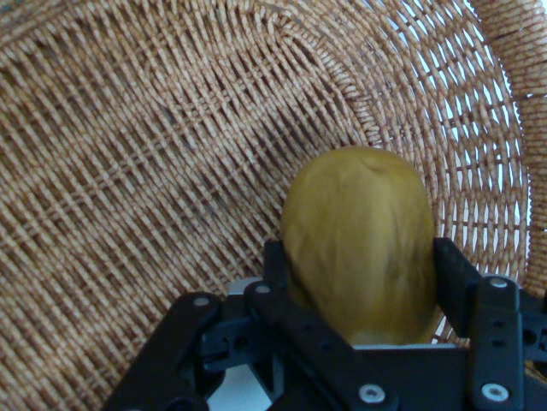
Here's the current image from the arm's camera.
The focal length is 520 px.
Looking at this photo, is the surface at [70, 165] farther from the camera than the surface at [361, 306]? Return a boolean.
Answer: True
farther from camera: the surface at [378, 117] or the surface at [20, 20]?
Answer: surface at [378, 117]
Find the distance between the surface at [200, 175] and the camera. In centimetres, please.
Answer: 22.0
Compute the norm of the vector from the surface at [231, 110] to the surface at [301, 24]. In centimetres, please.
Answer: 5.4
